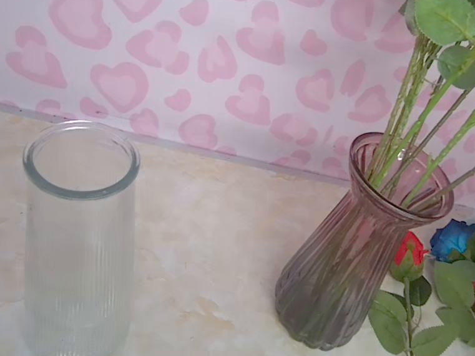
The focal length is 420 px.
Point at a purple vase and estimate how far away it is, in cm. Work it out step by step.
Pixel: (333, 274)
Edges: (309, 345), (397, 185)
Size in pixels = √((397 − 309)² + (345 − 185)²) = 183 px
Real size ≈ 18.5 cm
Depth = focal length × real size / size in pixels = 420 × 18.5 / 183 = 42.5 cm
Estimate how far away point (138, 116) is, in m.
0.603
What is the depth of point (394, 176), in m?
0.384
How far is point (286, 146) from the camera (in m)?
0.660
